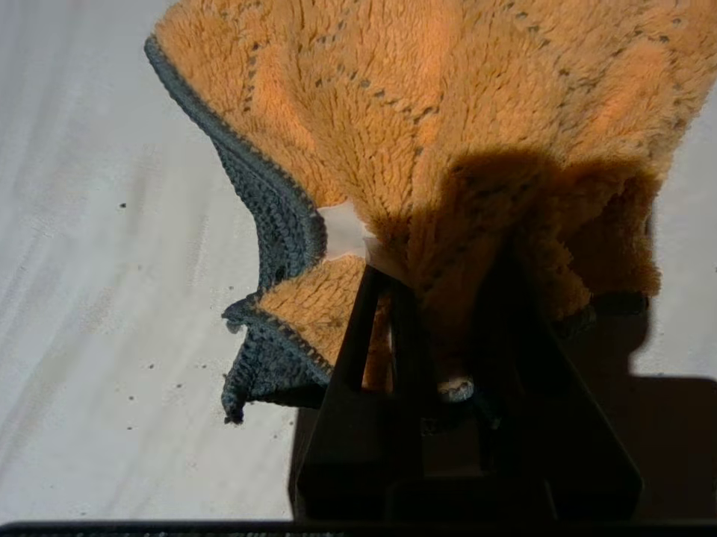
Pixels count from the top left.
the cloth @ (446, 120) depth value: 107mm.
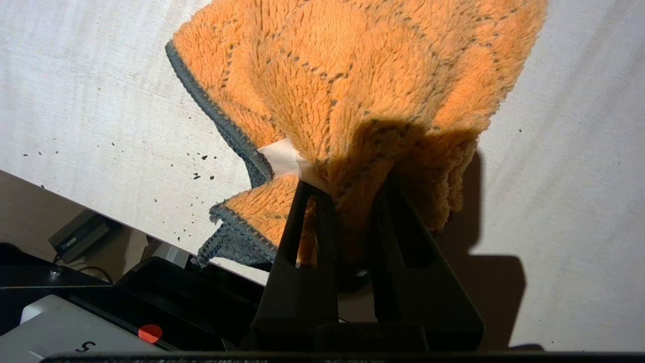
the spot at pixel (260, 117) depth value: 122mm.
